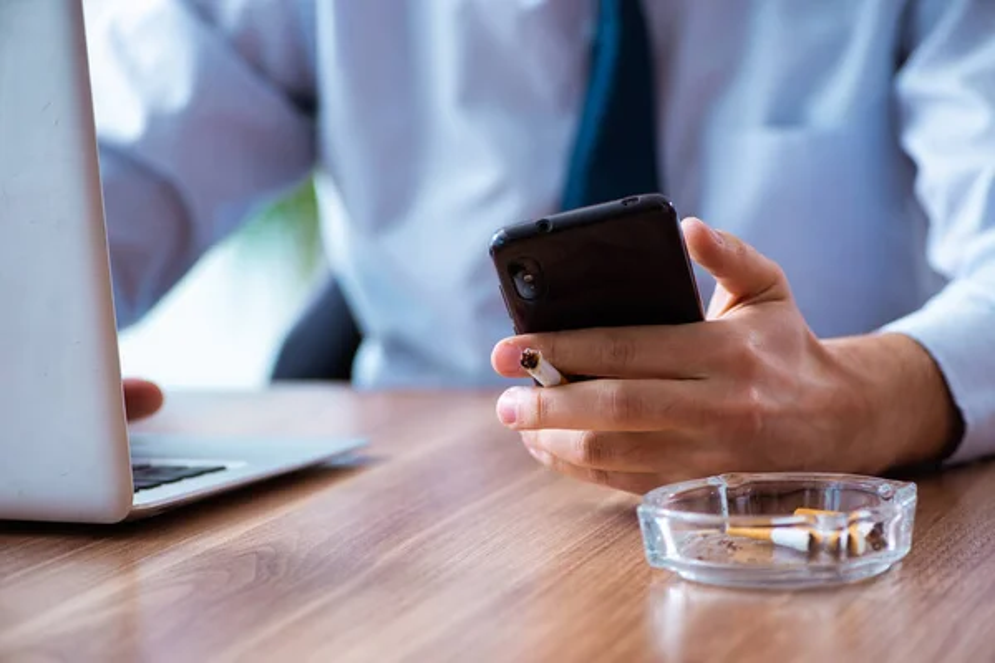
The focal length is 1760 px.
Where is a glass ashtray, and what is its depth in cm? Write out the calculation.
Position in the image: (778, 527)
Endpoints: (642, 531), (911, 524)
Span in the image = sqrt((911 - 642)^2 + (531 - 524)^2) = 269 px
Real span: about 9.4 cm
Distance = focal length * real span / span in the image = 1760 * 9.4 / 269 = 61.5 cm
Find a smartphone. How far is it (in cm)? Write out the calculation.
Position in the image: (597, 269)
Endpoints: (498, 272), (690, 264)
Span in the image = sqrt((690 - 498)^2 + (272 - 264)^2) = 192 px
Real span: about 7.3 cm
Distance = focal length * real span / span in the image = 1760 * 7.3 / 192 = 66.9 cm
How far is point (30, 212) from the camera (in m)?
0.650
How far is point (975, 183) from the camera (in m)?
0.958
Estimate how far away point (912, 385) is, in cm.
78.2
